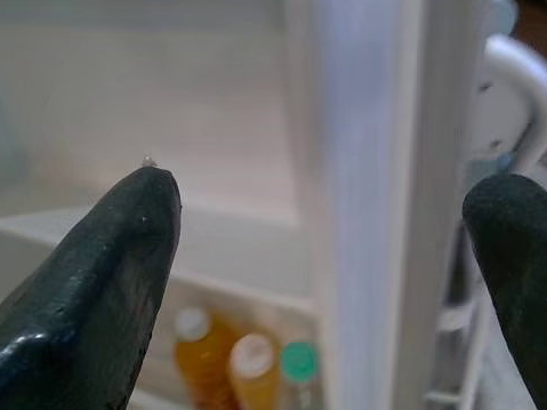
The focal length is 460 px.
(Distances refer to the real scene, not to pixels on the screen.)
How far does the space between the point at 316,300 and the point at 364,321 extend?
32 millimetres

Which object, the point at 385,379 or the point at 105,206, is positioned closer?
the point at 105,206

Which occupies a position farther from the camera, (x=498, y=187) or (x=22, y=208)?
(x=22, y=208)

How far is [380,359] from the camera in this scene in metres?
0.318

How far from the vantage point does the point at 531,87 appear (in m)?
0.299

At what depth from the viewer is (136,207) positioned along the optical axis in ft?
0.255

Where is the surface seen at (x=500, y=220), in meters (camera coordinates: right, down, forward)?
(0.043, 0.003, 0.086)

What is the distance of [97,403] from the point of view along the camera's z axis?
6.8 cm

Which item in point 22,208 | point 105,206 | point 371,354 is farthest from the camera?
point 22,208

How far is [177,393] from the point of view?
1.682ft

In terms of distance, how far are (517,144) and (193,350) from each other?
344mm

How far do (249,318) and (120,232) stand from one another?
14.94 inches

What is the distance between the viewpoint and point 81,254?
6.7cm

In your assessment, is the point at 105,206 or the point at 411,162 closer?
the point at 105,206

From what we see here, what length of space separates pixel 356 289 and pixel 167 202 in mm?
199

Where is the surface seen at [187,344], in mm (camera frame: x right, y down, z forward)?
(-82, 133, 459)

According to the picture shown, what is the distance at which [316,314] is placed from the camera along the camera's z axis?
0.975 ft

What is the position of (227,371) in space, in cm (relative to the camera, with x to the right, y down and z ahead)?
(-4.4, 16.0, 46.2)

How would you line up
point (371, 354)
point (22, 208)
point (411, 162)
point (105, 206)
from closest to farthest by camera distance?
point (105, 206), point (411, 162), point (371, 354), point (22, 208)

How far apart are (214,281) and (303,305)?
65 mm

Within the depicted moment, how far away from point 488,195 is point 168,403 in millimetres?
491

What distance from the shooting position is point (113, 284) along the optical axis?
0.220 feet

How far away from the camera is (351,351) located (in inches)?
11.84
